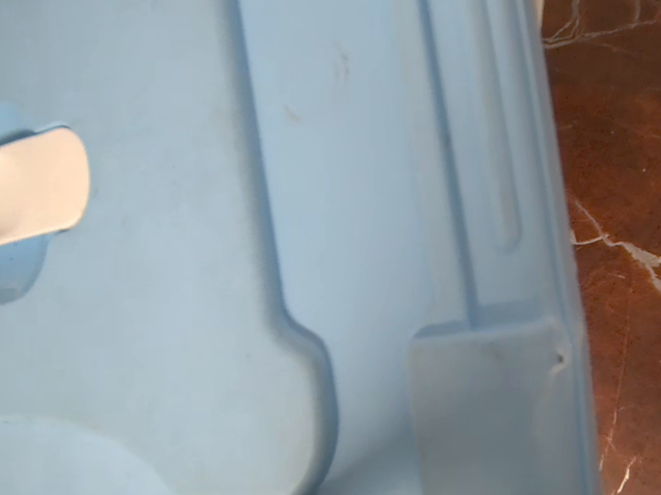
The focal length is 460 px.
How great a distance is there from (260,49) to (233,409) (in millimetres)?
75

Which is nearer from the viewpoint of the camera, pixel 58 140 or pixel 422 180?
pixel 422 180

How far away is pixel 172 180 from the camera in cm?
12.8

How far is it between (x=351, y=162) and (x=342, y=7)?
0.094ft

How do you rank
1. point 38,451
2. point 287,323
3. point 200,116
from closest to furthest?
1. point 287,323
2. point 200,116
3. point 38,451

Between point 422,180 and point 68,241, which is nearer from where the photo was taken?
point 422,180

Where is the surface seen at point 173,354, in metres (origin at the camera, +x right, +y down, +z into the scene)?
(-0.036, 0.024, 0.122)

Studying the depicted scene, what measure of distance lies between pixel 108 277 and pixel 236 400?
0.175 feet

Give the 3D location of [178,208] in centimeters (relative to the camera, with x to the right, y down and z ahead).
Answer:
(-3.5, -0.8, 12.6)

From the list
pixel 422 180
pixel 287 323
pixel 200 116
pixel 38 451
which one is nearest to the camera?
pixel 422 180

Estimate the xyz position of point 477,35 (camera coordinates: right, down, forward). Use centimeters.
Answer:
(2.5, -3.3, 7.6)

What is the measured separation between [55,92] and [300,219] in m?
0.096

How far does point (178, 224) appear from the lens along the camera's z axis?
4.95 inches

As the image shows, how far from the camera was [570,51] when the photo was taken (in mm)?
227

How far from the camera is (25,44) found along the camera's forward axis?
0.167 metres

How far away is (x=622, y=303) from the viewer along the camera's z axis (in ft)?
0.671

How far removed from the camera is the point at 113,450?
0.132 metres

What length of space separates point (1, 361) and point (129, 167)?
75 mm

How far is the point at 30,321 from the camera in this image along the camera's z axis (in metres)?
0.159

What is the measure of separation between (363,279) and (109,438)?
85 millimetres

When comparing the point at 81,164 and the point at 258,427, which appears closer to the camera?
the point at 258,427

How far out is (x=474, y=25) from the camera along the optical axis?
7.6 centimetres

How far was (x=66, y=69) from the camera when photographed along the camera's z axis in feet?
0.510
